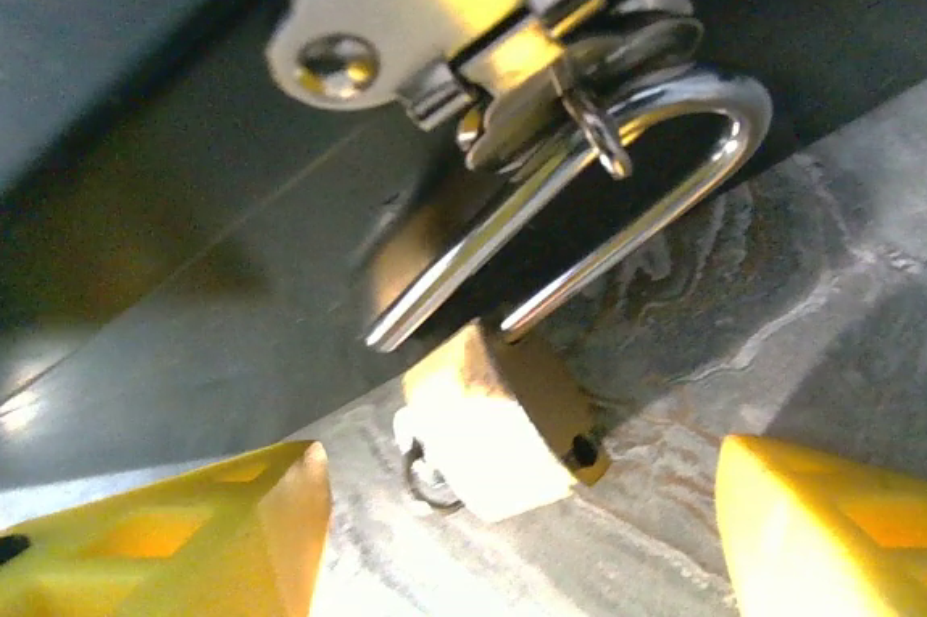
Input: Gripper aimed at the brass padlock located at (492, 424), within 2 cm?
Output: Yes
